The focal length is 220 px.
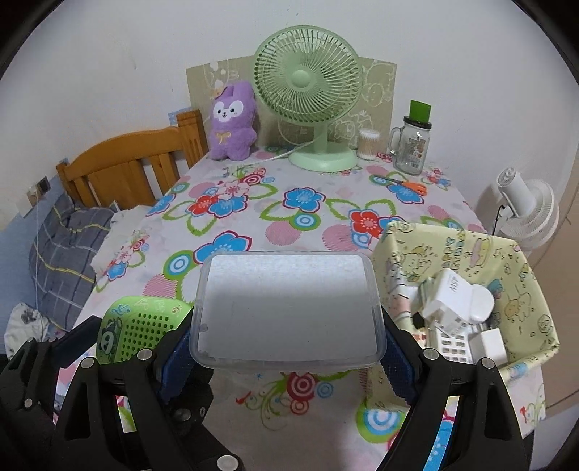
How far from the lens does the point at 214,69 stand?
0.46 metres

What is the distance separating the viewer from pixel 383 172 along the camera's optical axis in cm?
48.5

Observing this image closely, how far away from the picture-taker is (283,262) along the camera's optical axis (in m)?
0.10

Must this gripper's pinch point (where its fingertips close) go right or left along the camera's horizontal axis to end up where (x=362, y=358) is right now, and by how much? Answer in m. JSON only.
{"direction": "right", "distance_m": 0.029}

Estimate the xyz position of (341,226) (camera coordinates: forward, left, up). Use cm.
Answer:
(34.2, -8.4, 3.3)

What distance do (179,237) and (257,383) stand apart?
263 mm

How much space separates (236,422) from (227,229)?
276 millimetres

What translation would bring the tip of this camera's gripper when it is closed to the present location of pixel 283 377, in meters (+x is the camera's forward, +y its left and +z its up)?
(0.061, 0.006, -0.088)

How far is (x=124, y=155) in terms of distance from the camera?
62.7 centimetres

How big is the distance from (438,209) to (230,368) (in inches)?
18.15

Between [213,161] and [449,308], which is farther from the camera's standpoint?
[213,161]

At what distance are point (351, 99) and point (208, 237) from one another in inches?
14.20

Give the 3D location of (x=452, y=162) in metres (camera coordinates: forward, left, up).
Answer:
(0.555, -0.550, 0.287)

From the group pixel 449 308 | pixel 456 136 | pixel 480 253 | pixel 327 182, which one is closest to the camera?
pixel 449 308

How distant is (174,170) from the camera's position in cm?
69.1

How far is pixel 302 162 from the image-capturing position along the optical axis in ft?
1.63

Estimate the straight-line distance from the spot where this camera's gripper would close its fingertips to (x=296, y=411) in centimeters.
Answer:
11.9

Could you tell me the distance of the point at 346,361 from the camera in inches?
3.12

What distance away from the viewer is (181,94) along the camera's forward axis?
51.3cm

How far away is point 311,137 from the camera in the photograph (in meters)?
0.60

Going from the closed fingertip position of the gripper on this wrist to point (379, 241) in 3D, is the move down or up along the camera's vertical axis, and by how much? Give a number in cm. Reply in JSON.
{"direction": "up", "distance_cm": 4.3}

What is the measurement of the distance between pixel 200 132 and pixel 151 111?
22.4cm

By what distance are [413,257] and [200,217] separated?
13.43 inches

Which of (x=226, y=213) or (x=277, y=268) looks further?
(x=226, y=213)

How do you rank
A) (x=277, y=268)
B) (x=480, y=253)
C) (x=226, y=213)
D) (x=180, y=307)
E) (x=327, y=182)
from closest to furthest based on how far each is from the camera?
(x=277, y=268)
(x=180, y=307)
(x=480, y=253)
(x=226, y=213)
(x=327, y=182)

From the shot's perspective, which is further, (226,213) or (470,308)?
(226,213)

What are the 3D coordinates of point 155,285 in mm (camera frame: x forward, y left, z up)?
(273, 188, -52)
